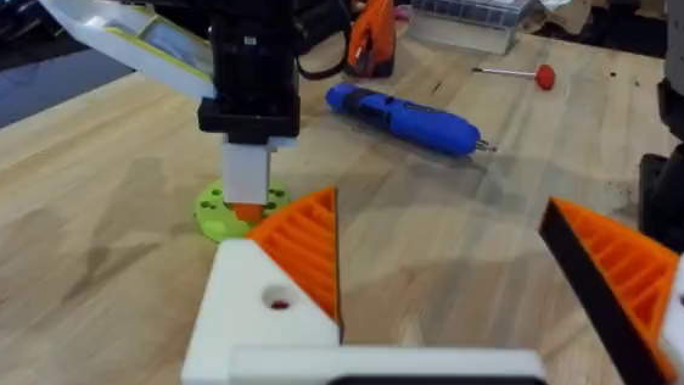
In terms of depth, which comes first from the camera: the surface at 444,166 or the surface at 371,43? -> the surface at 444,166
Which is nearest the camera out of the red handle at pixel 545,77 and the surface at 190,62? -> the surface at 190,62
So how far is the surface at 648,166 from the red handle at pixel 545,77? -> 9.1 inches
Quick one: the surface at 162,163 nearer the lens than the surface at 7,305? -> no
